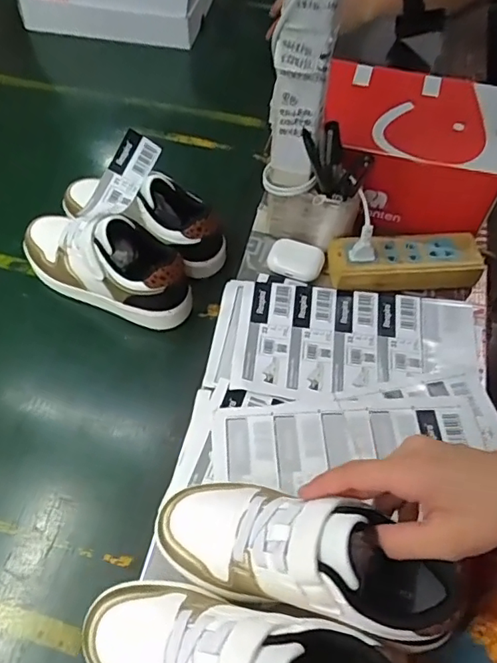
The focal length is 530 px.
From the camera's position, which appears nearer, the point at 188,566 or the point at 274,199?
the point at 188,566

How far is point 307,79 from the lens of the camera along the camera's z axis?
1.574 feet

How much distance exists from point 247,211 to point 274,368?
0.46 m

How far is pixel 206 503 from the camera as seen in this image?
382 mm

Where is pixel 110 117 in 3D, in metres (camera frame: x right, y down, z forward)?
(-0.222, -0.340, 0.873)

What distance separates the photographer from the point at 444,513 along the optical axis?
314 mm

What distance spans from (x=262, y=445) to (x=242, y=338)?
0.379 feet

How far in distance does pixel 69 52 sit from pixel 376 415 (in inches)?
33.65

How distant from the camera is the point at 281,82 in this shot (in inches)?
19.11

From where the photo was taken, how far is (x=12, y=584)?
41.7 cm

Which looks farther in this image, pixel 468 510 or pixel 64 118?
pixel 64 118

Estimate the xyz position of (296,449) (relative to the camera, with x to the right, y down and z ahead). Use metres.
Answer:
(0.042, 0.105, 0.461)

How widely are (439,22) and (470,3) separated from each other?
5.2cm

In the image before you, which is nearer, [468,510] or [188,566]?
[468,510]

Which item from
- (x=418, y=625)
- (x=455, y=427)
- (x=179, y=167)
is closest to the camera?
(x=418, y=625)

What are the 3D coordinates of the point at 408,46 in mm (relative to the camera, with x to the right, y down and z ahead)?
(259, -458, 912)

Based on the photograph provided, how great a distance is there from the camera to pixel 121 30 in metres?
0.91

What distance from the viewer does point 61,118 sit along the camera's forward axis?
0.91 m

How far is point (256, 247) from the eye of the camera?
619 mm

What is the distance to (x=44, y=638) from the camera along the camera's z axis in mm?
395

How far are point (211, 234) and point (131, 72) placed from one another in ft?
1.80

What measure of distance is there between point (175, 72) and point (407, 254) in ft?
1.99

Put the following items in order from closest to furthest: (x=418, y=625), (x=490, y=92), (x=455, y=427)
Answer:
1. (x=418, y=625)
2. (x=455, y=427)
3. (x=490, y=92)
